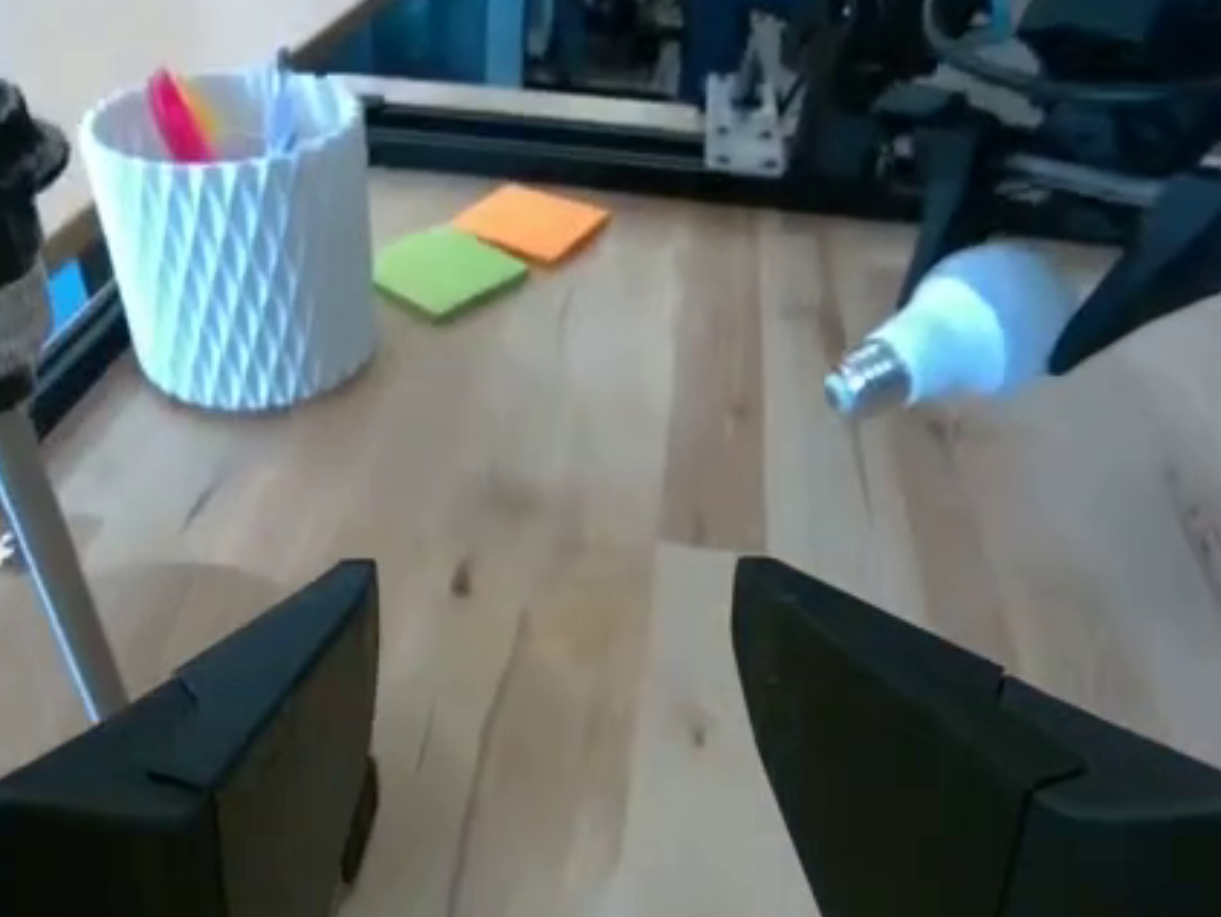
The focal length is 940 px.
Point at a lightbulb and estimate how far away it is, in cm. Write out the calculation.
Pixel: (964, 337)
Edges: (905, 403), (1048, 260)
Size in the image = sqrt((1048 - 905)^2 + (403 - 260)^2) = 202 px
Physical size: about 7.6 cm
Depth = focal length * physical size / size in the image = 940 * 7.6 / 202 = 35.4 cm
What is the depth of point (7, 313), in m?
0.168
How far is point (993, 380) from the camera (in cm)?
34.5
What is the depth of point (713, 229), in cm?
59.1
